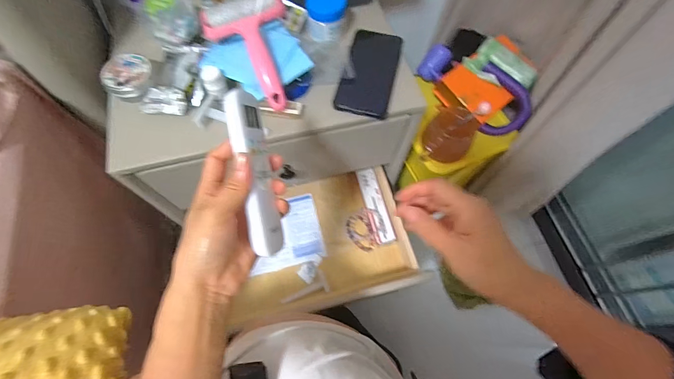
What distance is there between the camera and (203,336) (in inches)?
9.35

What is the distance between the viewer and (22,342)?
279 millimetres

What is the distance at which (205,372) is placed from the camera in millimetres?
233

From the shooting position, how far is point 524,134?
61.1cm

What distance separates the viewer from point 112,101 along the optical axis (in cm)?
44.4

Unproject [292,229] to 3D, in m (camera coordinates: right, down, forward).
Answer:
(-0.093, 0.085, 0.658)

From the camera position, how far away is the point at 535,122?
58.0 centimetres

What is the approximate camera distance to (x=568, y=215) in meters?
0.800

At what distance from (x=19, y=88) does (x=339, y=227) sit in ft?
1.755

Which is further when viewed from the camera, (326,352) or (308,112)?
(308,112)

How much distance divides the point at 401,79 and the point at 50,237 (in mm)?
539

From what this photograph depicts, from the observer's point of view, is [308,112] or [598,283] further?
[598,283]

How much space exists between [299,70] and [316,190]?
31.1 centimetres

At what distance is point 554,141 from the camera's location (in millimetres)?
561

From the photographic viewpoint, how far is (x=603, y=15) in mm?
447

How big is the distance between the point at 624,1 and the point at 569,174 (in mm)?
319

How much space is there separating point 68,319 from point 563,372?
0.465 m

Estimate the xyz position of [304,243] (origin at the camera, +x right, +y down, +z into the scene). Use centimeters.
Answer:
(-6.7, 11.1, 64.7)

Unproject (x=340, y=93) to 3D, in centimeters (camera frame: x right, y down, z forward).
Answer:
(0.5, -14.0, 45.6)

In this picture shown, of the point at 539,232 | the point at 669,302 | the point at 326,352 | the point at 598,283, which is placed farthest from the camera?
the point at 539,232

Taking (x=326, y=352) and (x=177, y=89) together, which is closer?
(x=326, y=352)

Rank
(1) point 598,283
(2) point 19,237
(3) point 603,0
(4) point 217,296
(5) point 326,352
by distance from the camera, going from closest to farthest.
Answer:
(4) point 217,296 → (5) point 326,352 → (2) point 19,237 → (3) point 603,0 → (1) point 598,283

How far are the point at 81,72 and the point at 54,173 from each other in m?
0.159
